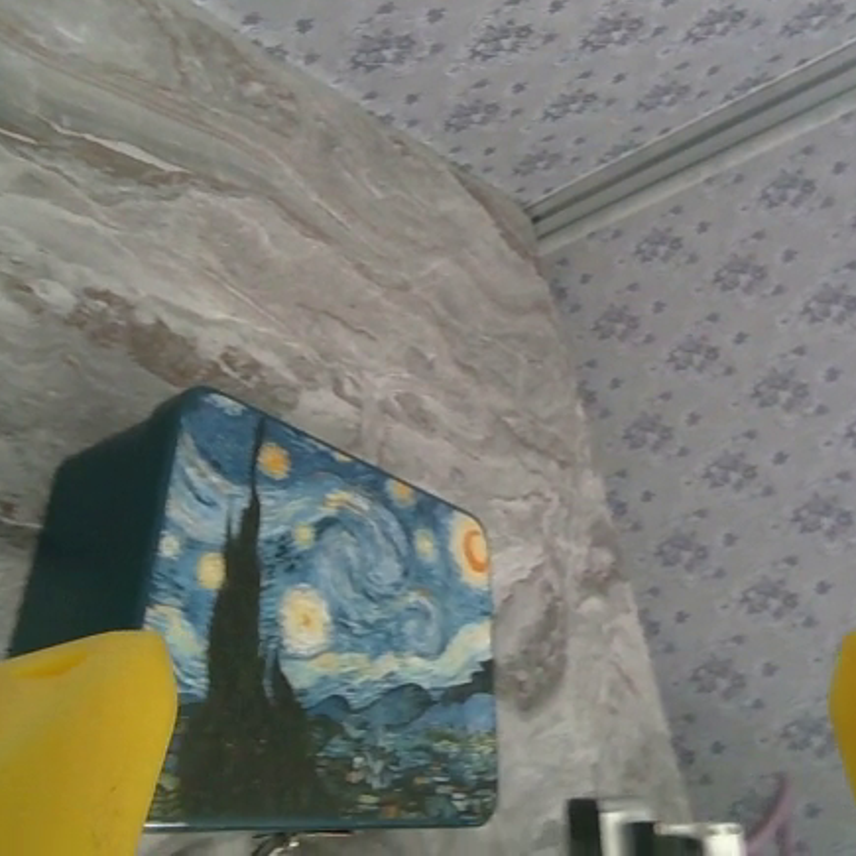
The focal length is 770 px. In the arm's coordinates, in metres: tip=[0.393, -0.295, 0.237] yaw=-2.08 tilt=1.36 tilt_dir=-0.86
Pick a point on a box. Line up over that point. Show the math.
Box: at (323, 638)
Where the gripper would land: left of the picture
Offset right in the picture ≈ 0.107 m
Offset up in the picture ≈ 0.071 m
Picture right, in the arm's axes = (cos(yaw), sin(yaw)) = (cos(-2.08), sin(-2.08)) = (-0.487, -0.873)
Picture up, in the arm's axes = (-sin(yaw), cos(yaw)) = (0.873, -0.487)
Move = offset right × picture right + offset up × picture up = 0.107 × (-0.487, -0.873) + 0.071 × (0.873, -0.487) = (0.010, -0.128) m
Target = tip + move = (0.393, -0.295) + (0.010, -0.128) = (0.403, -0.423) m
Distance to move = √(0.010² + (-0.128)²) = 0.128 m
Lined up to begin with (within 0.02 m)? 0.128 ≥ 0.02, so no
